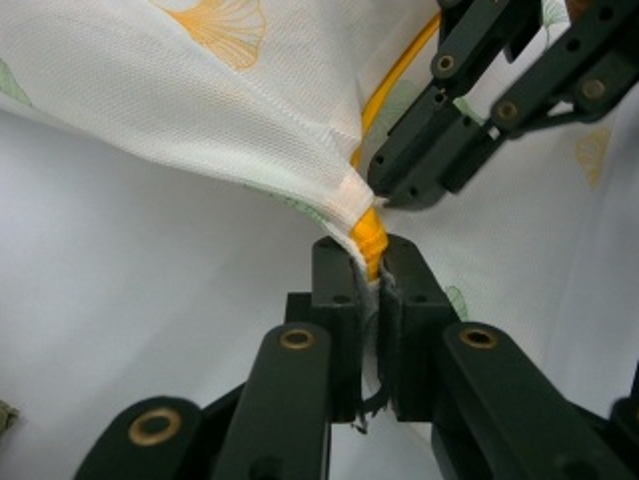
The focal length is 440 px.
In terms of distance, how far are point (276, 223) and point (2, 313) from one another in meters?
0.104

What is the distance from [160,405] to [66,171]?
0.162m

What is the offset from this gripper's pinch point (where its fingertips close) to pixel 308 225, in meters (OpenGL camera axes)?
(-0.016, 0.014, -0.076)

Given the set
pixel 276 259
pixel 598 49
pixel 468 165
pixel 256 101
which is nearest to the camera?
pixel 256 101

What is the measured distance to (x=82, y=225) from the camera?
0.573ft

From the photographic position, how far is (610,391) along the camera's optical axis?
0.167m

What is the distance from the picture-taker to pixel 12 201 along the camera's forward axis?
176 millimetres

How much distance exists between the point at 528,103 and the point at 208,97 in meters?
0.091

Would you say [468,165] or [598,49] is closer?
[598,49]

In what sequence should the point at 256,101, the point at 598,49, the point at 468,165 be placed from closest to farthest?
the point at 256,101, the point at 598,49, the point at 468,165

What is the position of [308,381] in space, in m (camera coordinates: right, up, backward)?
(-0.002, -0.020, -0.062)

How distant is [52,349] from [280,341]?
4.58 inches

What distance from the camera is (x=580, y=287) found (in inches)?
7.48

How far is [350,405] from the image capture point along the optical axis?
0.263 ft

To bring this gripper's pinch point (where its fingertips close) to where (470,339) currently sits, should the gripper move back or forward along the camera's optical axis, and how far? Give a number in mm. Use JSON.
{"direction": "back", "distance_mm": 42}

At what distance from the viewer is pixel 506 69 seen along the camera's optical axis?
252 millimetres

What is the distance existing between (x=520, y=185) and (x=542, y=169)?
0.020 metres

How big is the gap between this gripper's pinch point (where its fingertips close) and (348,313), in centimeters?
3.5

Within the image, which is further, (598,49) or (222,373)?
(222,373)

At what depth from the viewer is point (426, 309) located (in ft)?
0.251

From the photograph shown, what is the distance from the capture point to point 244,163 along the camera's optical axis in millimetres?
98

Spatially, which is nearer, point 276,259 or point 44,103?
point 44,103

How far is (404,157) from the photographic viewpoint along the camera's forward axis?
0.509 feet

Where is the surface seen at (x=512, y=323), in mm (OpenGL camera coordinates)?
(79, -34, -177)

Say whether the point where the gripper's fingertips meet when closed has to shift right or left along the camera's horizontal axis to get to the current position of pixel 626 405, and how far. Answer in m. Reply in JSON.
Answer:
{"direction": "right", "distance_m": 0.031}

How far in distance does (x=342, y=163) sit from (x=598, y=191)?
18.8 cm

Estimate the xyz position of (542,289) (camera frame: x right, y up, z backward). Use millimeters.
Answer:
(97, -21, -187)
